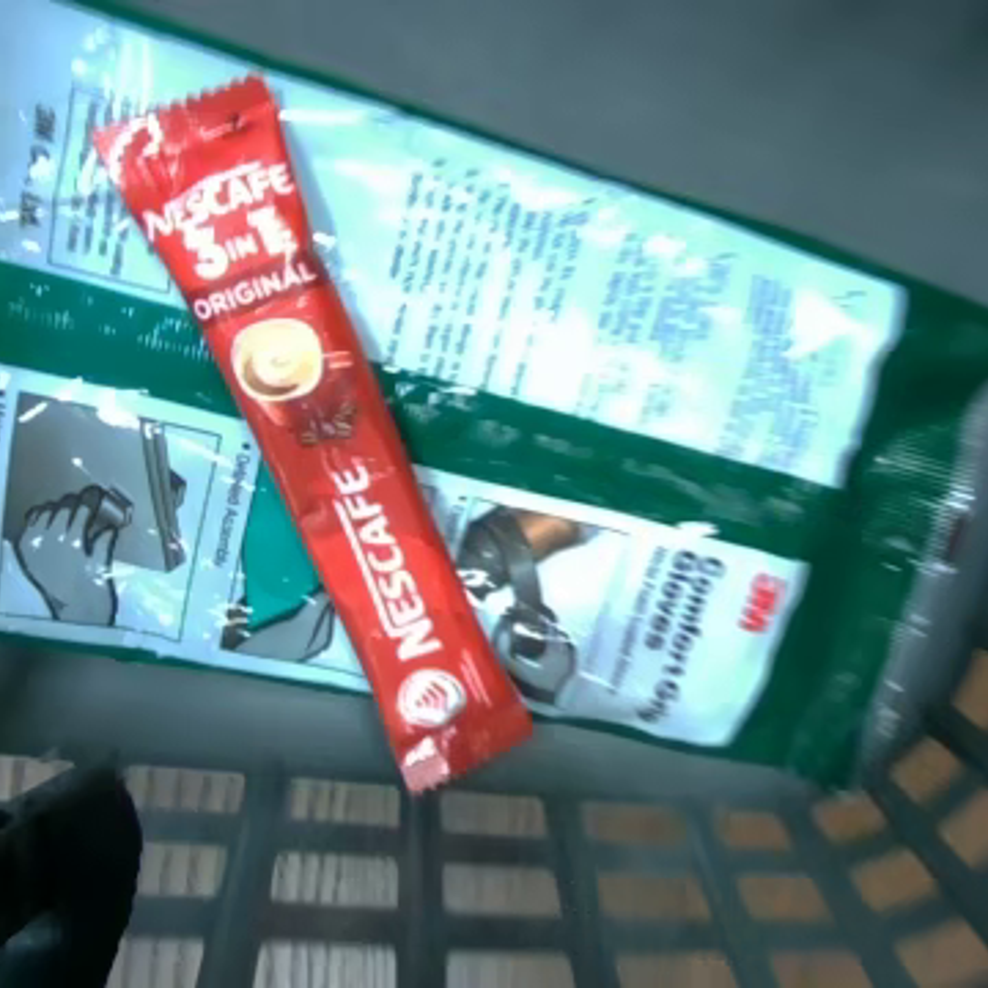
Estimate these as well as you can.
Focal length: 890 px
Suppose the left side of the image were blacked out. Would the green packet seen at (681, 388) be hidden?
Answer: no
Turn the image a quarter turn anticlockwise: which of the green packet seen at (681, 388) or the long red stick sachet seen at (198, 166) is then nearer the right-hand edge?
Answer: the green packet
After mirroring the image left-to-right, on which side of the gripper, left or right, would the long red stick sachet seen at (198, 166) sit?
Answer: right
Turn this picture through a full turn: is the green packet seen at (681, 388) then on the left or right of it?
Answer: right
